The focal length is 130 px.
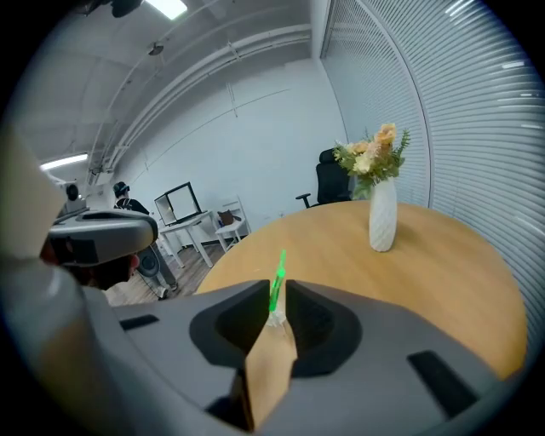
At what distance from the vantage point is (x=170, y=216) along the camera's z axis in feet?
5.890

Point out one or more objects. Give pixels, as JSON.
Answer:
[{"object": "stick", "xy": [278, 277]}]

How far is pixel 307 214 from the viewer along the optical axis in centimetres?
70.5

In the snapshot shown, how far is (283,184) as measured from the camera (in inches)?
80.00

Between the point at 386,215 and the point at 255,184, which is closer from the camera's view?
the point at 386,215

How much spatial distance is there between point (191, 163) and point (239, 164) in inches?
40.86

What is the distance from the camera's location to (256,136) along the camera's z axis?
5.915 ft

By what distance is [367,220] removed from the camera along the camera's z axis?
45.7 centimetres

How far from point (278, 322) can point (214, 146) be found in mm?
2466

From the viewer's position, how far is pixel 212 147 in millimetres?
1957

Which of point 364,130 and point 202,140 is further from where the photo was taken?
point 202,140

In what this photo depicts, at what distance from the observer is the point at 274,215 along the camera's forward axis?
89.30 inches

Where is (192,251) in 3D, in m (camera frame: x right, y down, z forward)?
(-1.862, 0.796, 2.595)

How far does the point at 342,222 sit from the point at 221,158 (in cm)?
216.6

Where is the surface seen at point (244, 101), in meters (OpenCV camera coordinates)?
(-0.457, -1.831, 1.611)

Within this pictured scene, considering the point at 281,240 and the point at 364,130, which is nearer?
the point at 281,240

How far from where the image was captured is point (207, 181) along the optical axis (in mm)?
2202

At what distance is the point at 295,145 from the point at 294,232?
167.3 centimetres
